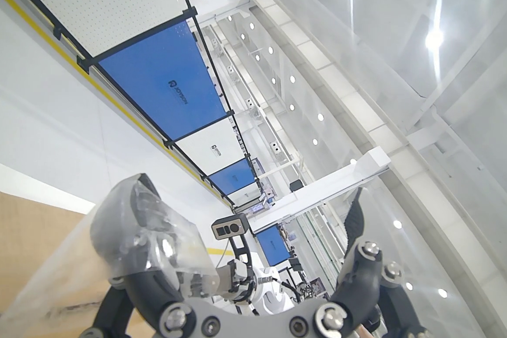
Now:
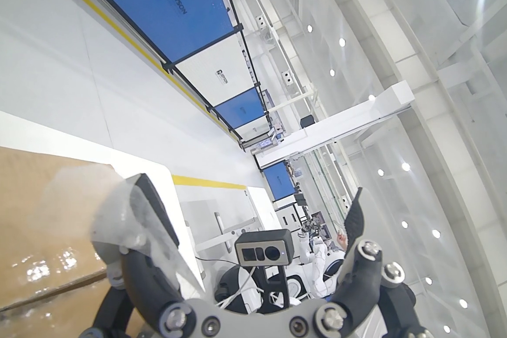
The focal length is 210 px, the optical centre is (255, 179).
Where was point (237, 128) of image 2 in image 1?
[229, 195]
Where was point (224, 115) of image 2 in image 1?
[217, 183]
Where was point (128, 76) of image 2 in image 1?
[134, 153]
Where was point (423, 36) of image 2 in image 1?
[389, 108]
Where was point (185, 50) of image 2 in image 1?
[185, 130]
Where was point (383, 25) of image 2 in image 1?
[353, 103]
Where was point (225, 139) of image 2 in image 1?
[218, 205]
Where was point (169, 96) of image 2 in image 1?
[167, 168]
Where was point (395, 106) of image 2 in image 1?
[375, 168]
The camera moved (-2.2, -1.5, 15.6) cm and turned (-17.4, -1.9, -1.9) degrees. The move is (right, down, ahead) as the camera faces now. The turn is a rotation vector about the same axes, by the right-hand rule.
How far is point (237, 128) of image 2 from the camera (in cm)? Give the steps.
Match in image 1: (229, 195)
Lens distortion: small
Without the rotation = (229, 195) rotated by (17.4, 1.9, 1.9) degrees = (236, 130)
Disparity in y = 130 - 128 = 2 px, too small to triangulate
Depth by eye ≈ 557.9 cm
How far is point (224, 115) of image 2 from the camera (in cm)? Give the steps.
Match in image 1: (217, 183)
Lens distortion: small
Without the rotation = (217, 183) rotated by (17.4, 1.9, 1.9) degrees = (224, 116)
Disparity in y = 116 - 115 = 1 px, too small to triangulate
Depth by eye ≈ 463.0 cm
